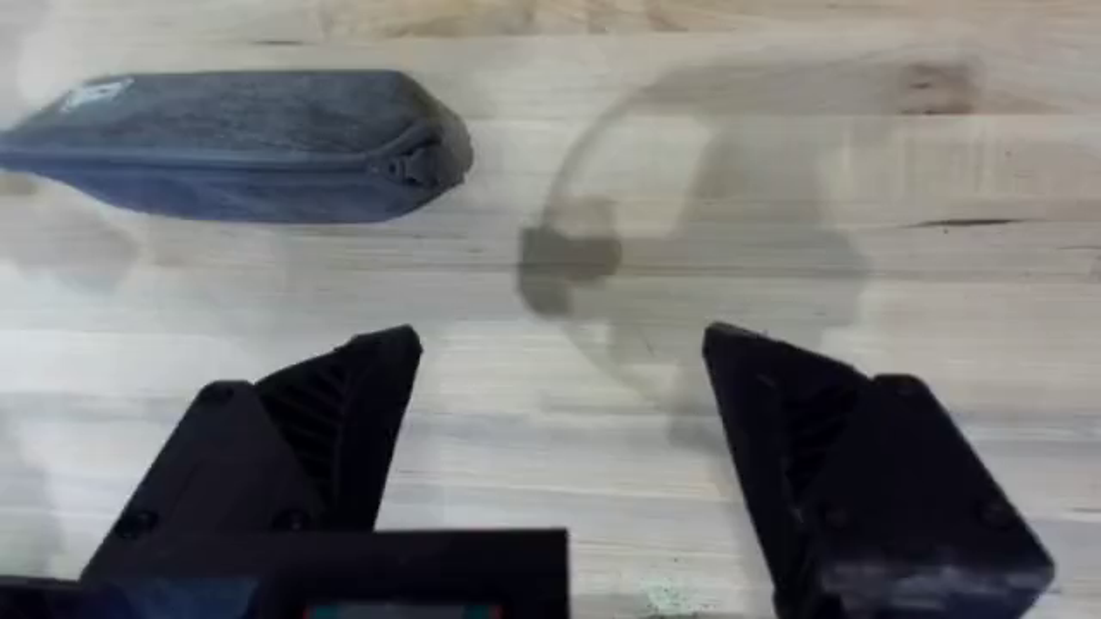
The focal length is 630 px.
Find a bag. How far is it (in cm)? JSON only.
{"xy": [241, 124], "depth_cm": 29.7}
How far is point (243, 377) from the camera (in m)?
0.420
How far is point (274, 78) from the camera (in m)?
0.327
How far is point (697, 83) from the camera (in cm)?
34.8
